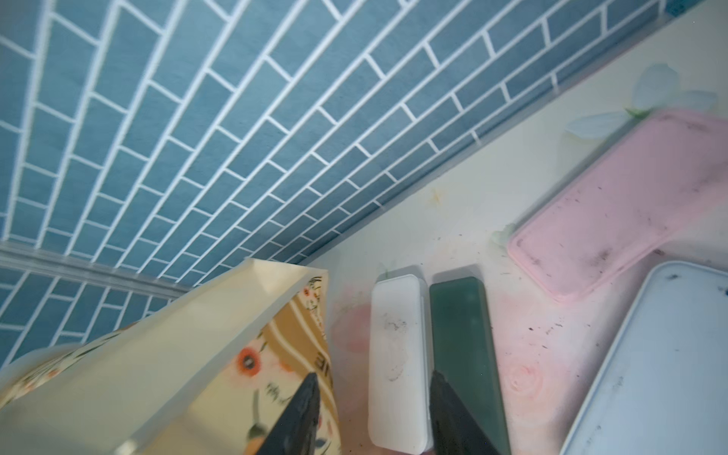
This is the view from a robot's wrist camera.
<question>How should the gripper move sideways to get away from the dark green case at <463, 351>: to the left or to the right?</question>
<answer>left</answer>
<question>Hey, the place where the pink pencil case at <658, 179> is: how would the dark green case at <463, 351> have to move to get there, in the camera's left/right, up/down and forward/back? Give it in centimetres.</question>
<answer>16.1 centimeters right, 17.6 centimeters up, 5.8 centimeters back</answer>
